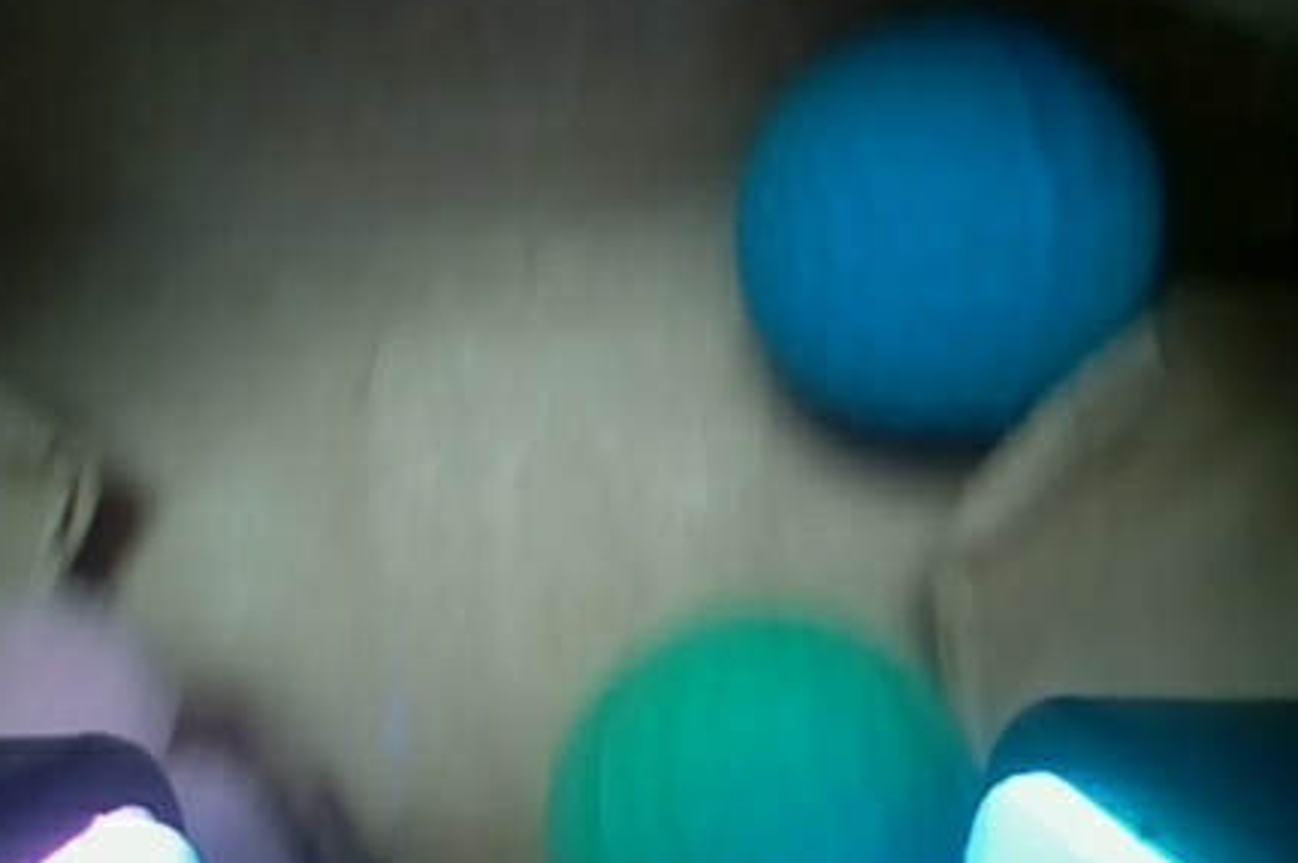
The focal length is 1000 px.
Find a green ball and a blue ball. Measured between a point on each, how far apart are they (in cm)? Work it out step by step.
Green ball: pixel (762, 840), depth: about 7.6 cm
Blue ball: pixel (949, 224), depth: about 9.1 cm
Offset across the image: about 5.5 cm
Depth offset = 9.1 - 7.6 = 1.5 cm
Total distance = sqrt(offset across the image^2 + depth offset^2) = sqrt(5.5^2 + 1.5^2) = 5.7 cm
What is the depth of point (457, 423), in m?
0.122
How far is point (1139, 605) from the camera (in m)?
0.104
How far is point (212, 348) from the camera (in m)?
0.127
